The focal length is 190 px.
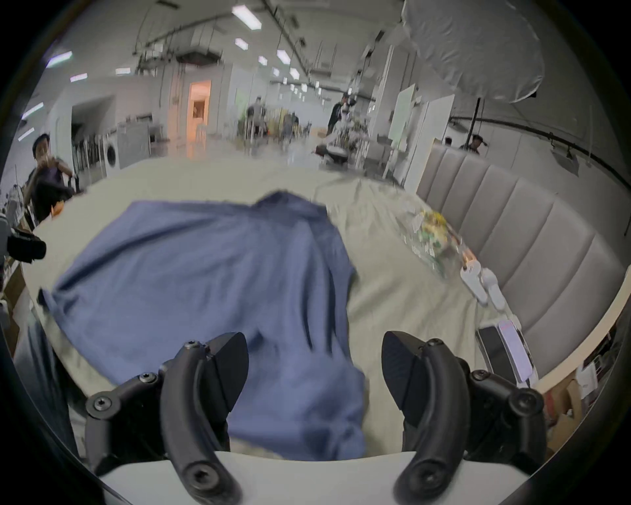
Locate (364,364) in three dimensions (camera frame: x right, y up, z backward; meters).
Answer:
(0.067, -0.152, -0.219)

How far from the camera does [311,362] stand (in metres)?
0.211

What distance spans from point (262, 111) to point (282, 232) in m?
6.587

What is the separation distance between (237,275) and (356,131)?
4.480 metres

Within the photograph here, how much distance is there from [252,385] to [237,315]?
103 millimetres

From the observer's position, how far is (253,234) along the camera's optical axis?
398mm

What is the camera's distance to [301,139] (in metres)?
6.001

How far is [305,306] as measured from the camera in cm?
28.1

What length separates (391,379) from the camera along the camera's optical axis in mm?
88

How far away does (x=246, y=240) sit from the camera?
377 mm

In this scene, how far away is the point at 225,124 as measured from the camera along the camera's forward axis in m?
5.117

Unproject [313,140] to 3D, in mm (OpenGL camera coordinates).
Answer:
(-89, 4100, -6030)

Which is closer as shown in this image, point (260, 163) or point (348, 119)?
point (260, 163)

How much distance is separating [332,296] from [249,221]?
27.3cm

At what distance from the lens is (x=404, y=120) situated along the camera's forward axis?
2.817 m

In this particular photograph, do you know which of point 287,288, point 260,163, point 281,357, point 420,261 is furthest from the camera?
point 260,163

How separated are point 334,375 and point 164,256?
0.363m

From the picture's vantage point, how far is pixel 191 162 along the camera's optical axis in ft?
2.746

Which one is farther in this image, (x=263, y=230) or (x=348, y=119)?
(x=348, y=119)

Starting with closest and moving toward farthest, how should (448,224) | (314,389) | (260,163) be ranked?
(314,389) < (448,224) < (260,163)

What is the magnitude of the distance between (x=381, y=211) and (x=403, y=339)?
2.038 feet

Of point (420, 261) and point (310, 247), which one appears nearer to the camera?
point (310, 247)

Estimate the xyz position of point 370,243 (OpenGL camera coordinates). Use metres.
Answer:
(0.139, 0.022, -0.457)
